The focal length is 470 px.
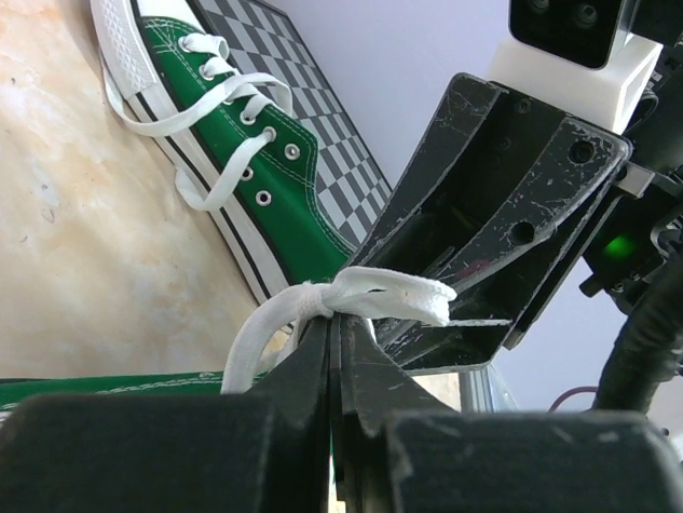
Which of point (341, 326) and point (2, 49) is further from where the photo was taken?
point (2, 49)

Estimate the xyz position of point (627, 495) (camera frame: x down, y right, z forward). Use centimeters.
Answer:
(1.5, 1.9, 3.0)

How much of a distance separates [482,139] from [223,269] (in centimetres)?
16.9

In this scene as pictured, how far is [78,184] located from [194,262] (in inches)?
2.83

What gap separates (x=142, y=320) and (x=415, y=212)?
0.13 m

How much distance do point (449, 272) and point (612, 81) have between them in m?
0.09

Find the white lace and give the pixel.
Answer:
[381, 292]

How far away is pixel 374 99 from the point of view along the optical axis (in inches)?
27.00

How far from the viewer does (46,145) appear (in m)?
0.21

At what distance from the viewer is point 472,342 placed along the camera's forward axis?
7.63 inches

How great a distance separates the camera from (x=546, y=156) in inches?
6.35

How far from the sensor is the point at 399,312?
135 millimetres

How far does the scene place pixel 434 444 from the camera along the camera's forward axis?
32 mm

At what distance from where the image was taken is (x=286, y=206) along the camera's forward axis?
0.913 ft

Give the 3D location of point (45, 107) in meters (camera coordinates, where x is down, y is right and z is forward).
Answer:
(-0.070, -0.139, 0.216)

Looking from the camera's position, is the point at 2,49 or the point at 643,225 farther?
the point at 643,225

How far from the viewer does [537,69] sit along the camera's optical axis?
17.7cm

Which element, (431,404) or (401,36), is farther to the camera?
(401,36)
